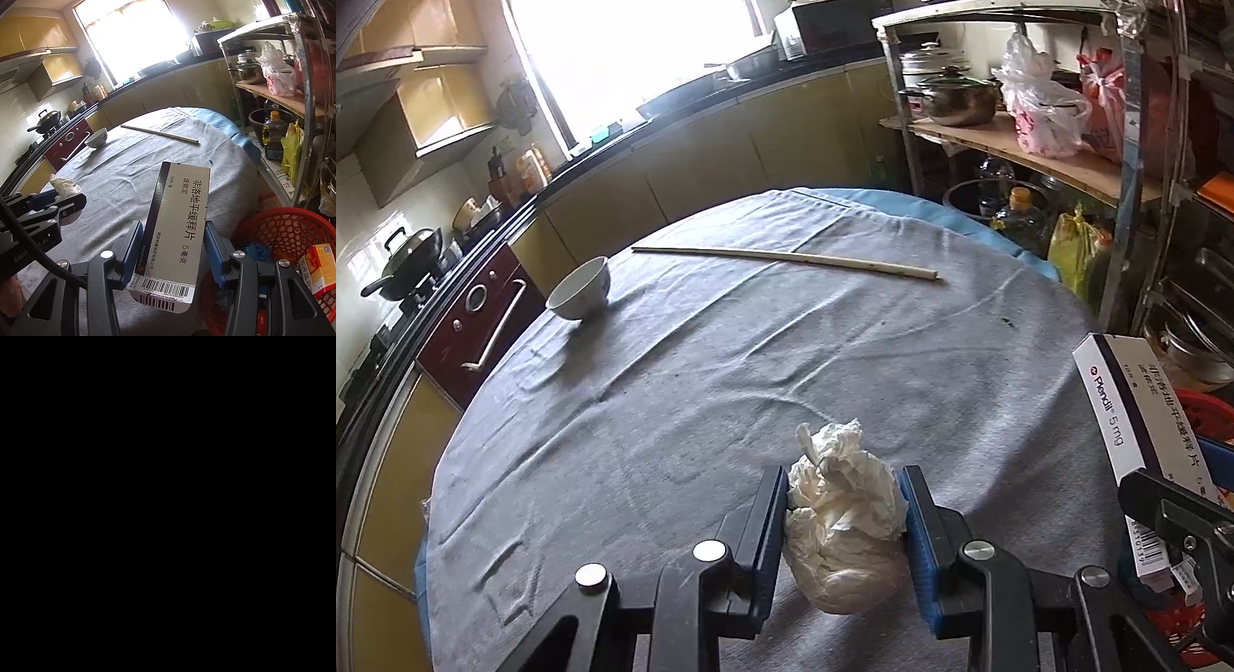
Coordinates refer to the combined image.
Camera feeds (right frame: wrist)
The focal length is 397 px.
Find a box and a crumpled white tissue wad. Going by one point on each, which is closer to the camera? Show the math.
Box: pixel (1136, 418), depth ≈ 12.2 cm
Crumpled white tissue wad: pixel (843, 532), depth ≈ 9.8 cm
Compare the depths: 9.8 < 12.2
Closer: crumpled white tissue wad
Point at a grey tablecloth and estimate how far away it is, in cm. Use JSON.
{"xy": [711, 385], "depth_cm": 33.4}
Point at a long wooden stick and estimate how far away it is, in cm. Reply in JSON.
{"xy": [784, 255], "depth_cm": 44.2}
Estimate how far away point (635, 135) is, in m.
1.113
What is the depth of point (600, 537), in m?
0.253
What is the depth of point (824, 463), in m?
0.095
